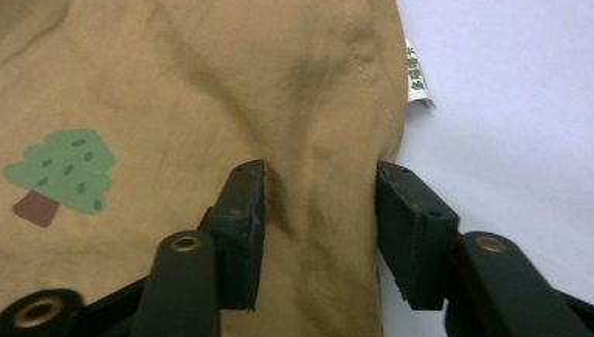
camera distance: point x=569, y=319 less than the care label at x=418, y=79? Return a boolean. True
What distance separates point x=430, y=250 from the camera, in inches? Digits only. 2.8
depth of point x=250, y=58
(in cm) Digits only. 11.1
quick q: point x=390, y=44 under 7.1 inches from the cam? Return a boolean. True
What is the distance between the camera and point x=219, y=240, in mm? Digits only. 70
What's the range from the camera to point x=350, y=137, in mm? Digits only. 100
